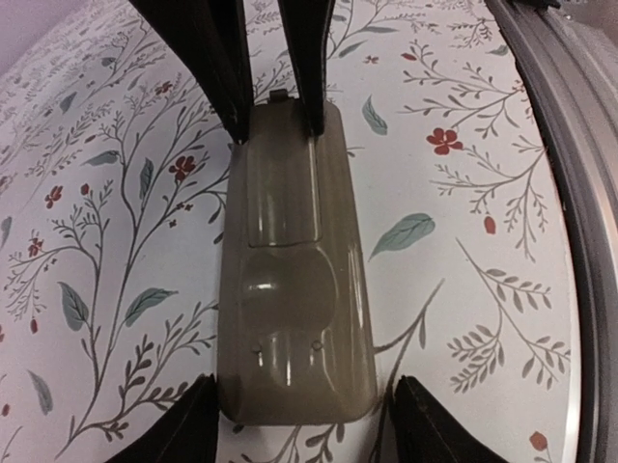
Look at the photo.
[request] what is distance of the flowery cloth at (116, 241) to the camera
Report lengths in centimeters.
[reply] 14.0 centimeters
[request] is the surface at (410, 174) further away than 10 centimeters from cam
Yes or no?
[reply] yes
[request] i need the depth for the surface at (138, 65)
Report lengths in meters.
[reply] 0.232 meters
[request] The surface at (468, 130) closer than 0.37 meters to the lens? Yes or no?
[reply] yes
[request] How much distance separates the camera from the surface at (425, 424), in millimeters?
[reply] 68 millimeters
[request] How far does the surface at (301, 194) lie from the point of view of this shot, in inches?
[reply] 4.2 inches
